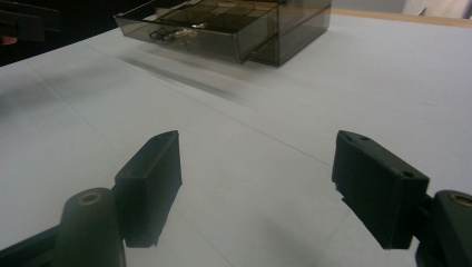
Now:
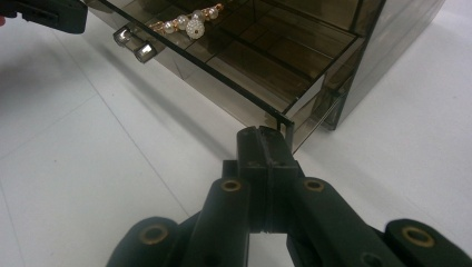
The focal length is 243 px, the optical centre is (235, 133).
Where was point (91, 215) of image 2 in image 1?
[142, 112]
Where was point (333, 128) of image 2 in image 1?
[278, 65]
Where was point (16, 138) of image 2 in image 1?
[84, 94]
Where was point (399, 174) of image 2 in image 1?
[313, 76]
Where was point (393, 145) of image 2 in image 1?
[310, 68]
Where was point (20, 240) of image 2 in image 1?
[96, 127]
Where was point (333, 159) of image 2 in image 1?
[280, 76]
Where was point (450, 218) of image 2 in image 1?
[338, 85]
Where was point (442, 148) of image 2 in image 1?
[334, 66]
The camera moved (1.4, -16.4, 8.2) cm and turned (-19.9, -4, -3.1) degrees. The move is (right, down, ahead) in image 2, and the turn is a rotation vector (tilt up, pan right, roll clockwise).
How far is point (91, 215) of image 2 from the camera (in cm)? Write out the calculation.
In image 1: (142, 112)
Lens distortion: small
Without the rotation = (142, 112) rotated by (19.9, 4, 3.1) degrees = (157, 17)
Disparity in y = 17 - 215 = -198 px
Pixels from centre = 17 - 133 = -116 px
Depth = (focal length * move down - pixels from centre * move ahead) / disparity = (243 * (-16.4) - (-116) * 8.2) / (-198) = (-3985.2 - (-951.2)) / (-198) = -3034 / (-198) = 15.3 cm
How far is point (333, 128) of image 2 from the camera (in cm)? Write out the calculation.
In image 1: (278, 65)
Lens distortion: small
Without the rotation = (278, 65) rotated by (19.9, 4, 3.1) degrees = (313, -39)
Disparity in y = -39 - 128 = -167 px
Pixels from centre = -39 - 133 = -172 px
Depth = (focal length * move down - pixels from centre * move ahead) / disparity = (243 * (-16.4) - (-172) * 8.2) / (-167) = (-3985.2 - (-1410.4)) / (-167) = -2574.8 / (-167) = 15.4 cm
